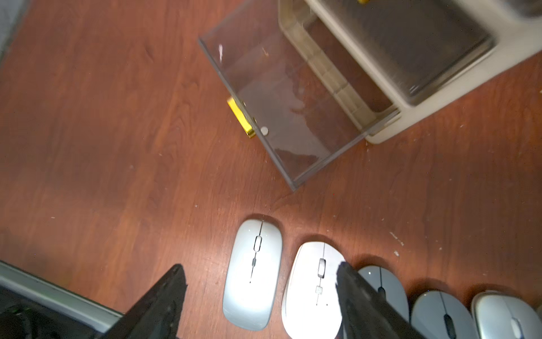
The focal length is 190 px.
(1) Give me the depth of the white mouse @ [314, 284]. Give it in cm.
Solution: About 20 centimetres.
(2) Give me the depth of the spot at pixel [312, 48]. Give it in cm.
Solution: About 26 centimetres.
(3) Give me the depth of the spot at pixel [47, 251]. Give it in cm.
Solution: About 26 centimetres.
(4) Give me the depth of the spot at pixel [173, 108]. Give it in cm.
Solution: About 28 centimetres.
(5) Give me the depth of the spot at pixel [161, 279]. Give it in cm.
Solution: About 8 centimetres.
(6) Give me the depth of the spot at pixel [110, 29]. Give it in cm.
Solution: About 31 centimetres.
